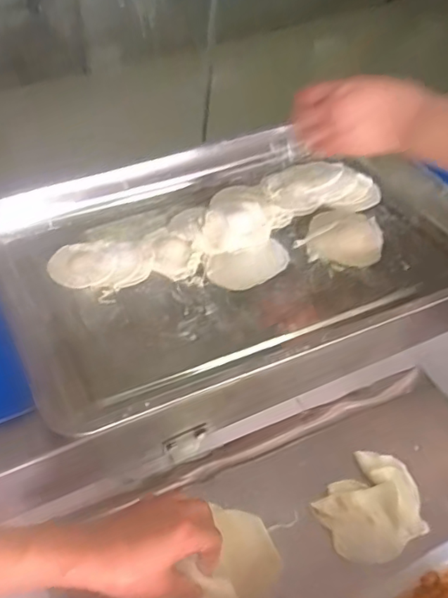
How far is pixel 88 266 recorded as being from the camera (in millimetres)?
651

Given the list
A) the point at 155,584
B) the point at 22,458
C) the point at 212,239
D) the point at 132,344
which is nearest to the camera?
the point at 155,584

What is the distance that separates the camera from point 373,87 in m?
0.61

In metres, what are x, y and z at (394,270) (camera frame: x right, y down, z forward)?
(0.203, -0.030, 0.697)

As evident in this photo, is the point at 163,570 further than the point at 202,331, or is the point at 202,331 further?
the point at 202,331

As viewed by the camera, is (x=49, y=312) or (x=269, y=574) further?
(x=49, y=312)

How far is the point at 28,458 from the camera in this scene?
49.0 centimetres

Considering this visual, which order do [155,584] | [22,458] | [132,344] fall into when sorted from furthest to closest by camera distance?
[132,344] → [22,458] → [155,584]

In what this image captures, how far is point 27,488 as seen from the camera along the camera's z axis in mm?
516

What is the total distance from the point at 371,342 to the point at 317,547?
0.824 feet

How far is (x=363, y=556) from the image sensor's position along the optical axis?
0.52 meters

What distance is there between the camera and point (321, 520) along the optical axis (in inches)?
20.88

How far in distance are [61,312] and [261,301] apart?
0.775 feet

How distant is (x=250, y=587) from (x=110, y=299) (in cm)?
34.7

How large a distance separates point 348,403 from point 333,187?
315 mm

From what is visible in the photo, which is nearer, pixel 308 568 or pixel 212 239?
pixel 308 568

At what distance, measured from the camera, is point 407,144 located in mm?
613

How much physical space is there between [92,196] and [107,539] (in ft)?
1.63

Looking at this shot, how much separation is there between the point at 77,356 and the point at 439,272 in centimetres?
45.2

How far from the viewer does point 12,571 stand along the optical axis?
32.6 centimetres

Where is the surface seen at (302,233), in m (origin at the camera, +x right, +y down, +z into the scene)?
(0.099, -0.083, 0.742)

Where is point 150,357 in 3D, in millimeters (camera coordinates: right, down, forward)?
(-81, 64, 568)

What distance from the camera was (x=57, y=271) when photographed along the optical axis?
642 millimetres
